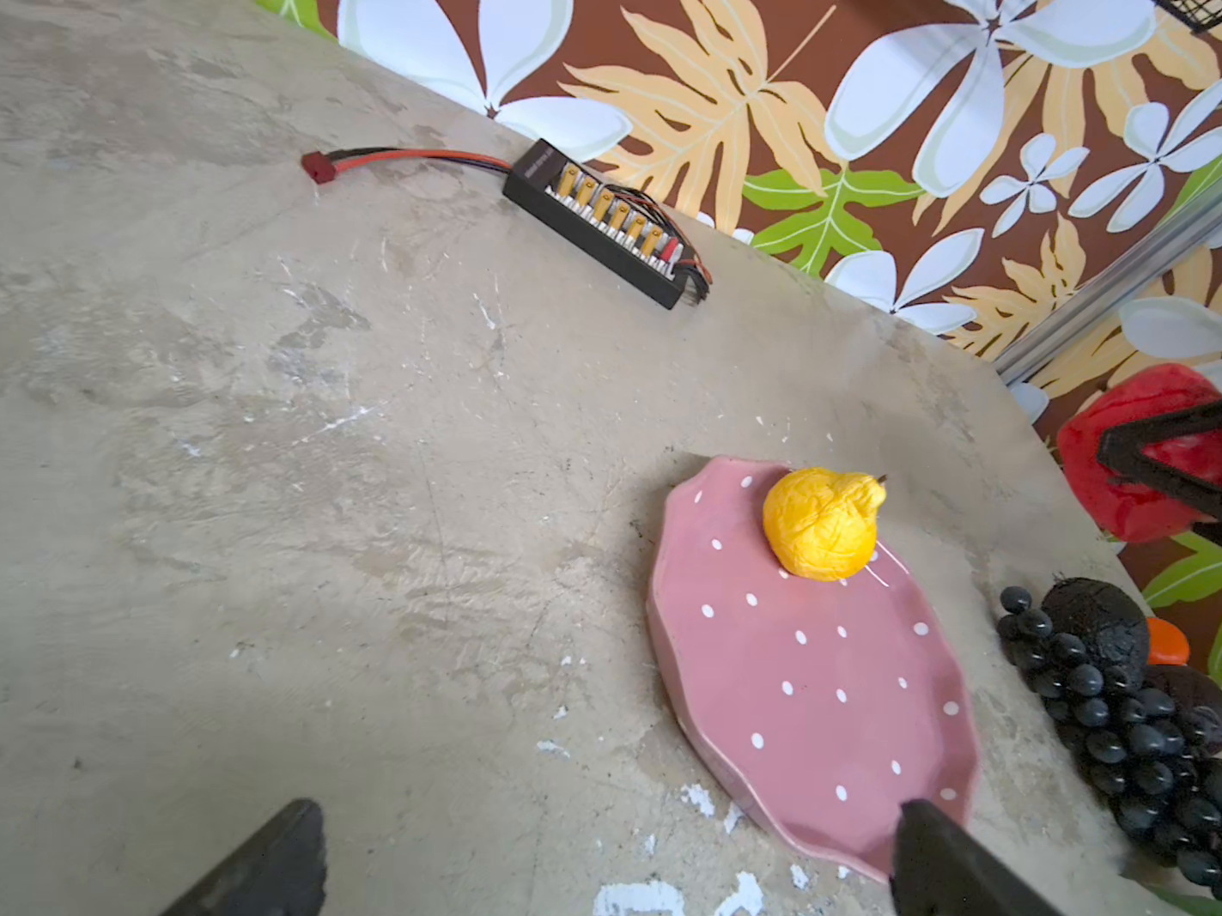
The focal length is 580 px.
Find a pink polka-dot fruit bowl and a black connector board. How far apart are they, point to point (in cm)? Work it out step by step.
Pink polka-dot fruit bowl: pixel (816, 688), depth ≈ 27.8 cm
Black connector board: pixel (598, 212), depth ≈ 40.9 cm
Difference in the image plane ≈ 29.7 cm
Depth difference = 40.9 - 27.8 = 13.1 cm
Total distance = √(difference in the image plane² + depth difference²) = √(29.7² + 13.1²) = 32.5 cm
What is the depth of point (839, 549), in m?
0.289
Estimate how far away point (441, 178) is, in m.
0.366
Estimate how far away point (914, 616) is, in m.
0.335
